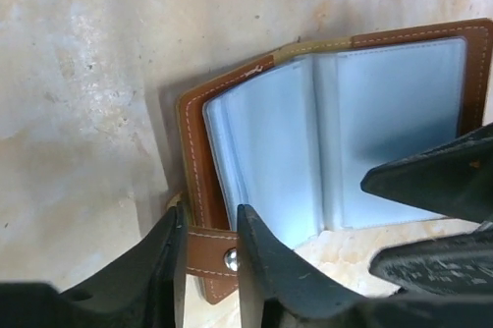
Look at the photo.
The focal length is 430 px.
Prompt: Reading the photo left to right like a line of English text, do you come to the wallet before or after the photo's centre?
Response: After

Prompt: As the wrist camera sees it, which direction, right or left, brings the gripper toward contact with the wallet?
Response: Right

